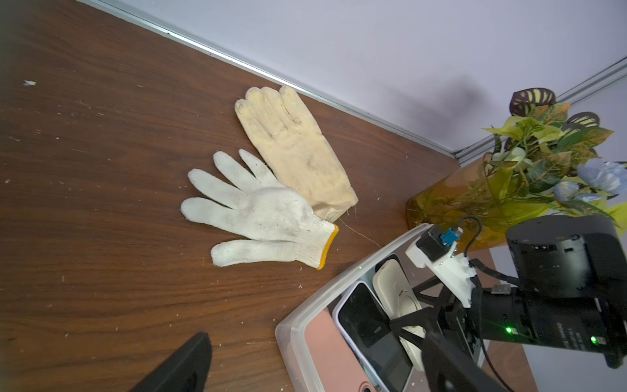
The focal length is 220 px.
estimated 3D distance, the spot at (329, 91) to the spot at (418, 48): 7.2 inches
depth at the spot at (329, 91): 19.0 inches
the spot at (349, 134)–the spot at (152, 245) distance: 15.7 inches
